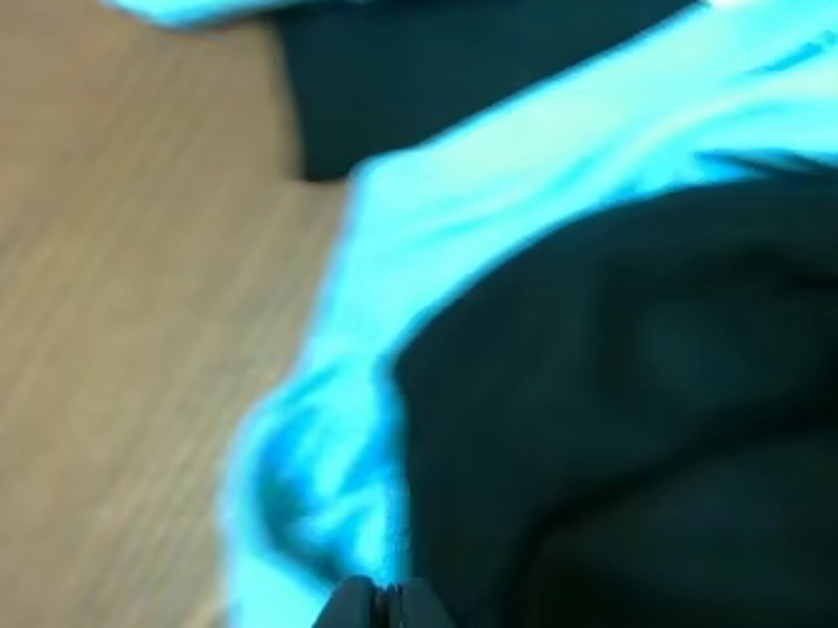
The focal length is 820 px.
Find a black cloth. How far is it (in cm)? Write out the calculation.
Pixel: (403, 59)
Endpoints: (292, 96), (629, 39)
Span in pixels = sqrt((629 - 292)^2 + (96 - 39)^2) = 342 px
Actual span ≈ 8.9 cm
Distance from the camera = focal length * actual span / span in pixels = 820 * 8.9 / 342 = 21.3 cm
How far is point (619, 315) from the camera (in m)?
0.17
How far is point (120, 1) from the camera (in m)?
0.25
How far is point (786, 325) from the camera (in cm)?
16.3
